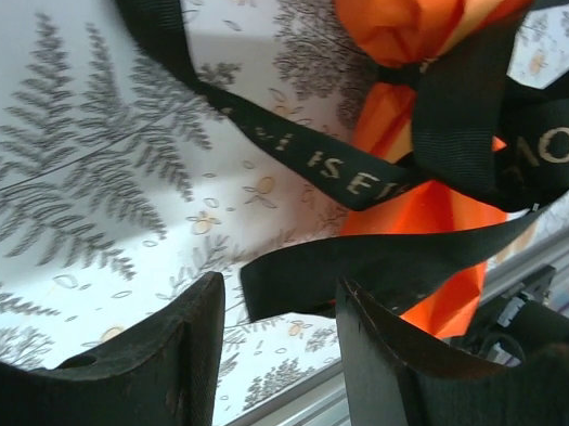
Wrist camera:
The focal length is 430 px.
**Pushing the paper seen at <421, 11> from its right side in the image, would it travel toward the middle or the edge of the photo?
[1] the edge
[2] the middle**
2

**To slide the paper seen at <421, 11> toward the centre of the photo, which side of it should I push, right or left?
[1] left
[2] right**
2

